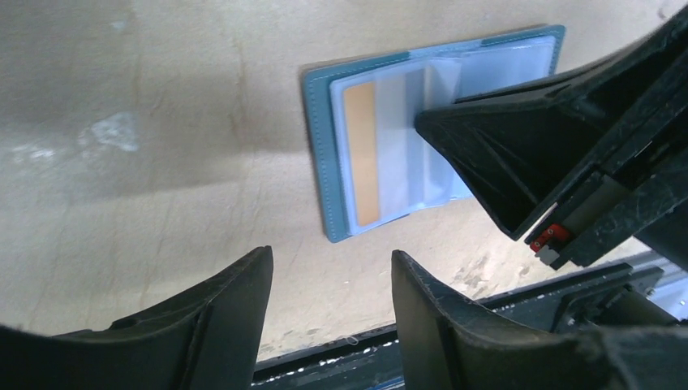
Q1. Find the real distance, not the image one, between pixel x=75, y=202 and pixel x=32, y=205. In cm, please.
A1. Roughly 1.5 centimeters

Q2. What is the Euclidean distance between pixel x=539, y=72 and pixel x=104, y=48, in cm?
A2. Roughly 22.6 centimeters

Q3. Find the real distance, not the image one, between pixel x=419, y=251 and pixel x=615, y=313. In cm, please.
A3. Roughly 33.3 centimeters

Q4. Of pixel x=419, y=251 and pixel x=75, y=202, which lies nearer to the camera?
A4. Pixel x=75, y=202

